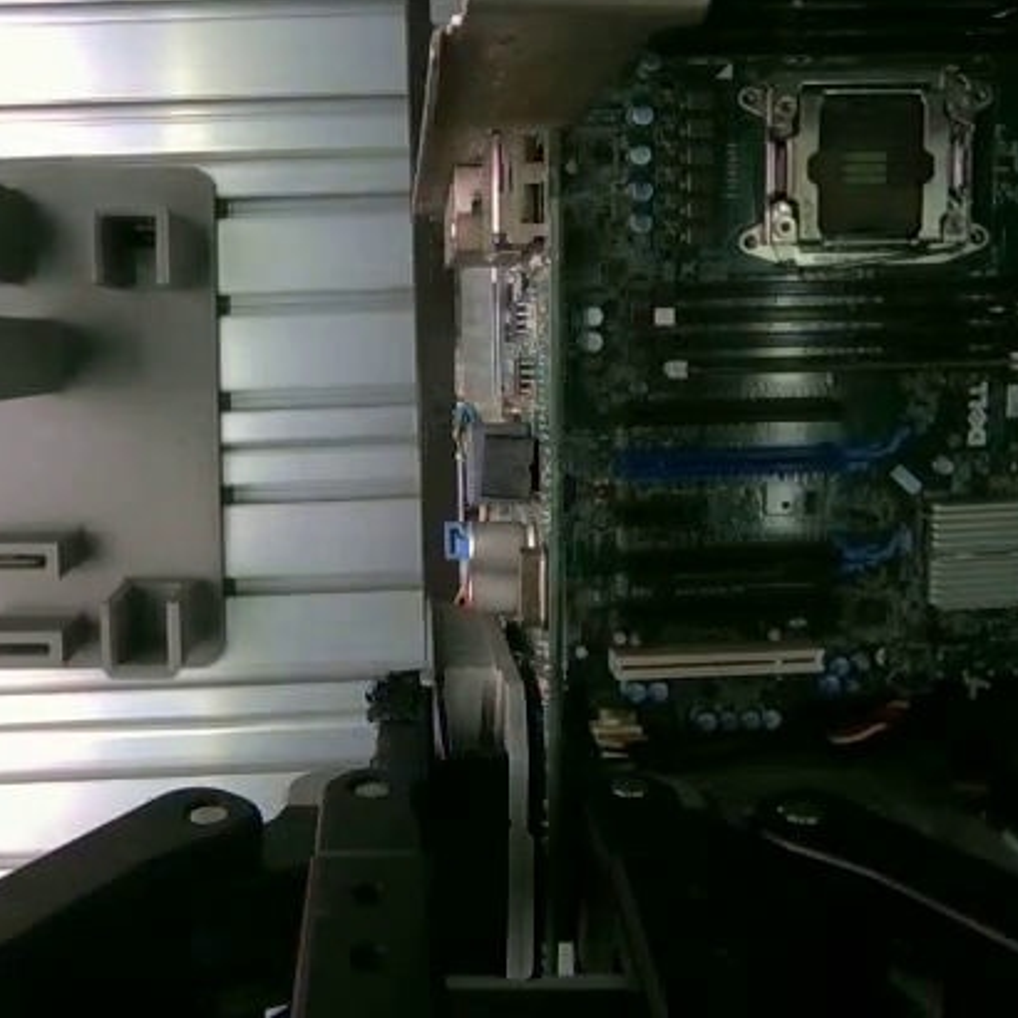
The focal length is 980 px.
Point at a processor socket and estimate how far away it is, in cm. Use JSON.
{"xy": [867, 150], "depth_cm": 38.5}
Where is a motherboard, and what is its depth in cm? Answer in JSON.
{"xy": [852, 333], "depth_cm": 39.2}
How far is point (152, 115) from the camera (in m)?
0.397
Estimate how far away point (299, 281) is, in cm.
40.5
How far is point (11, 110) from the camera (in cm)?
39.6
